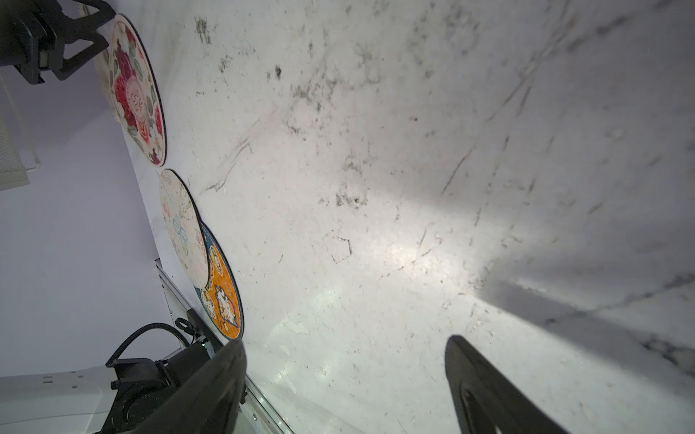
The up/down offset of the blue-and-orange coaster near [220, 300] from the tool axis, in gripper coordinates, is 0.164 m down.
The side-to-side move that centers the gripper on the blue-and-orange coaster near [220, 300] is 0.171 m left.
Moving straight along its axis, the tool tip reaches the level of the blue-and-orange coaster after 0.187 m.
